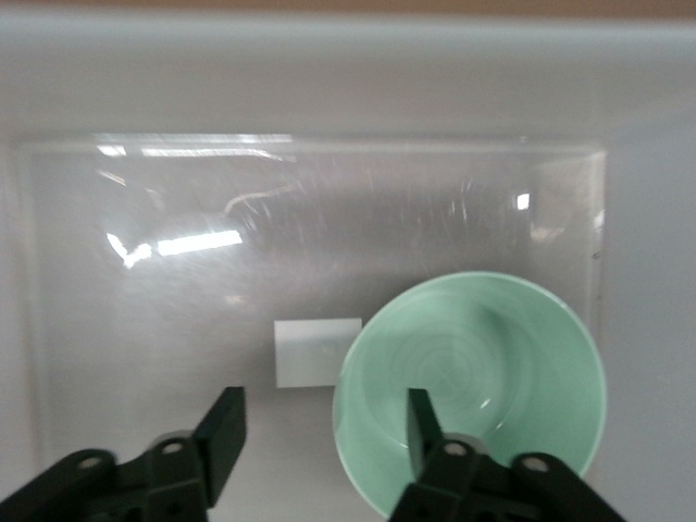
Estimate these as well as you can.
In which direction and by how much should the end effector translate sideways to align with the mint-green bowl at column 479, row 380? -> right by 7.9 cm
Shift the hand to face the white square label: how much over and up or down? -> left by 0.8 cm / up by 1.3 cm
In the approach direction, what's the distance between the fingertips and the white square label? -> about 5.6 cm
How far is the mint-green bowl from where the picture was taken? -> about 22.7 cm
